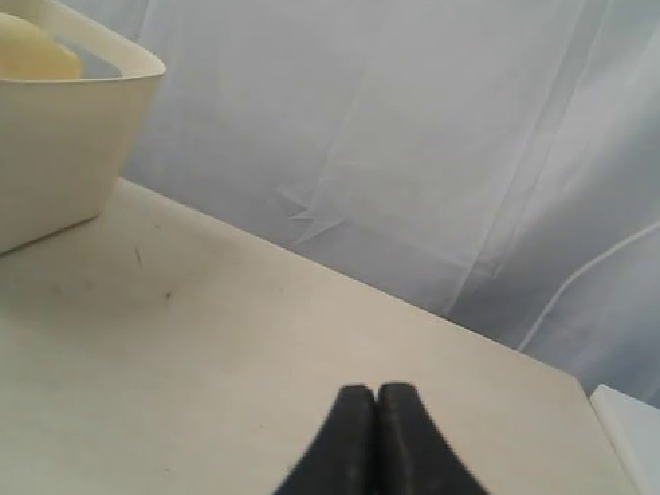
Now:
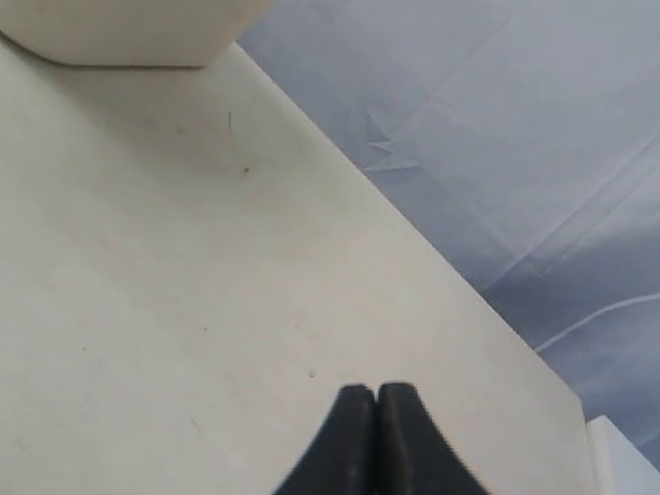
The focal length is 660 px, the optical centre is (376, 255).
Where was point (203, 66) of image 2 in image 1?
[98, 213]
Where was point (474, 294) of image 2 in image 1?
[437, 319]
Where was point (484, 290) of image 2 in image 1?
[449, 313]
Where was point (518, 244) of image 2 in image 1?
[463, 256]
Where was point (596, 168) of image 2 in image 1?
[501, 161]
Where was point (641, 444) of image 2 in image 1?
[650, 398]
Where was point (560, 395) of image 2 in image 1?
[553, 381]
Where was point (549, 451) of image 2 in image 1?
[558, 441]
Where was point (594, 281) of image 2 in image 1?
[545, 262]
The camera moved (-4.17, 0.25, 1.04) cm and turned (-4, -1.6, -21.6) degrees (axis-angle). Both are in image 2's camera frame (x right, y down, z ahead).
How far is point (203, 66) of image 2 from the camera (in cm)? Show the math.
Same point in image 1: (98, 213)
Lens distortion: small
With the camera's turn undone = (98, 213) rotated by (4, 1.6, 21.6) degrees = (159, 72)
Parallax in x = 159 - 203 = -44 px
Pixels from centre = 159 - 376 = -217 px
Depth = (focal length * move right - pixels from centre * move ahead) / parallax = (660 * (-4.17) - (-217) * 1.04) / (-44) = (-2752.2 - (-225.68)) / (-44) = -2526.52 / (-44) = 57.4 cm
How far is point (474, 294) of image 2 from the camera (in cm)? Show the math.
Same point in image 1: (437, 319)
Lens distortion: small
With the camera's turn undone = (437, 319) rotated by (4, 1.6, 21.6) degrees = (436, 295)
Parallax in x = 436 - 474 = -38 px
Pixels from centre = 436 - 376 = 60 px
Depth = (focal length * move right - pixels from centre * move ahead) / parallax = (660 * (-4.17) - 60 * 1.04) / (-38) = (-2752.2 - 62.4) / (-38) = -2814.6 / (-38) = 74.1 cm
